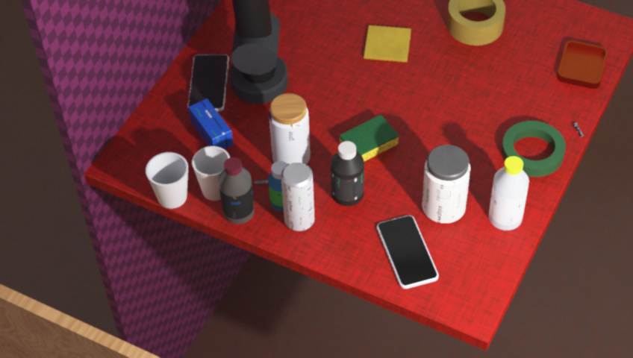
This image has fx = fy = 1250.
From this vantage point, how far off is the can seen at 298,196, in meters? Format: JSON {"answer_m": 2.10}
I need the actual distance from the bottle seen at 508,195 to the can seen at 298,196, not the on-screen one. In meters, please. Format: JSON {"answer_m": 0.35}
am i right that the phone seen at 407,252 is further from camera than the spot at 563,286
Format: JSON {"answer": false}
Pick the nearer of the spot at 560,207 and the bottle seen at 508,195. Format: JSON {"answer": "bottle seen at 508,195"}
